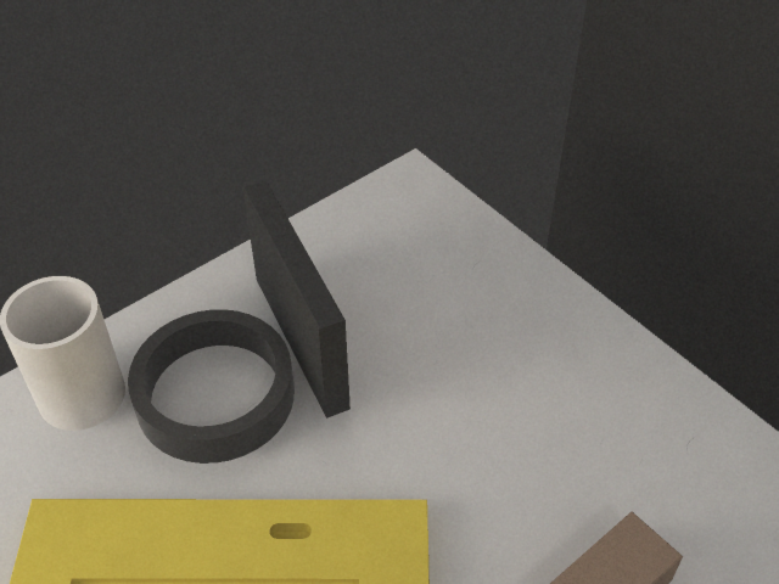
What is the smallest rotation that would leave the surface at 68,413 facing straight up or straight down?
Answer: 90°
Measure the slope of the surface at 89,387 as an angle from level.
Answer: 90°
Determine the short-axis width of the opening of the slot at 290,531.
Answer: 1 cm
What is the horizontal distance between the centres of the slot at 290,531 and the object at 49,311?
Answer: 16 cm
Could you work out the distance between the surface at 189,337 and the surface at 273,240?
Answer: 9 cm
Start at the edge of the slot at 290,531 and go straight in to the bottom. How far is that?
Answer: 1 cm
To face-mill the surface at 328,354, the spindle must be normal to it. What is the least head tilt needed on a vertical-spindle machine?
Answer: 89°
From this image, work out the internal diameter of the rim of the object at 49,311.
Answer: 5 cm
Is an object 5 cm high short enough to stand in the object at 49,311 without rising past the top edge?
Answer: Yes
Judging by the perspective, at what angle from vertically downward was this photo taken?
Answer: 41°
